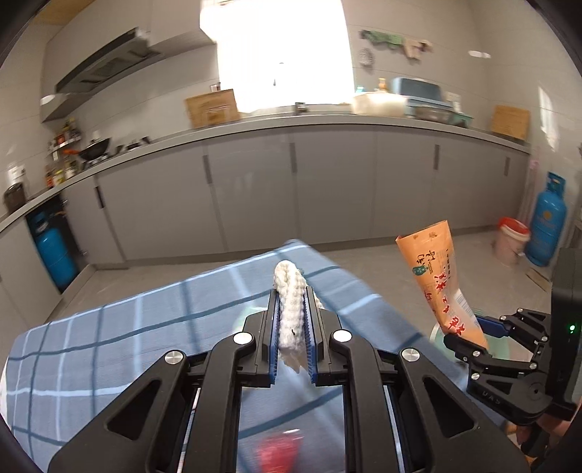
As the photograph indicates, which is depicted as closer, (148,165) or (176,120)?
(148,165)

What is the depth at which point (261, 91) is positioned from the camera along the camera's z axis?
1.338 metres

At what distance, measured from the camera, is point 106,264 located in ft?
4.274

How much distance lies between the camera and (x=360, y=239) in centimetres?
129.3

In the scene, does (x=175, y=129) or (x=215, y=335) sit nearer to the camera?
(x=215, y=335)

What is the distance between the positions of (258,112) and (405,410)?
5.502 feet

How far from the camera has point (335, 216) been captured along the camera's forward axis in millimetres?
1214

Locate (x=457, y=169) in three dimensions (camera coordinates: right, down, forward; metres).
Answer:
(1.045, -0.419, 1.077)

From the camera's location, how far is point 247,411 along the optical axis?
19.8cm

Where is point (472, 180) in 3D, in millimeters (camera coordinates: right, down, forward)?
(1215, -375, 1110)

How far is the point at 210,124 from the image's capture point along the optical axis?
1.316 meters

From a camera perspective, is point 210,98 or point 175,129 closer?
point 210,98

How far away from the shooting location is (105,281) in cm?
122.7

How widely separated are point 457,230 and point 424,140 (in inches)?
28.91

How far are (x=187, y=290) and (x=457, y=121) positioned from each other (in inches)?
69.46

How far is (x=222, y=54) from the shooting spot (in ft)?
3.840

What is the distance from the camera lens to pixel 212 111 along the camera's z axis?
4.153 ft

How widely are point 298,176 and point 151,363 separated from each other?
1.010 m

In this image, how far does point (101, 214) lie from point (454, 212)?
2.371 m

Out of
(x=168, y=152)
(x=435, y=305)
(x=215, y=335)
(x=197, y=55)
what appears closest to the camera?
(x=435, y=305)

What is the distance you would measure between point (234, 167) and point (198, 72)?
0.961 m

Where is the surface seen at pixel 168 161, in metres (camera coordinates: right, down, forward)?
(-0.644, -0.398, 1.009)

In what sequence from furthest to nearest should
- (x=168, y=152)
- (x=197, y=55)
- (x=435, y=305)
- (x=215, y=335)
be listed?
1. (x=197, y=55)
2. (x=168, y=152)
3. (x=215, y=335)
4. (x=435, y=305)
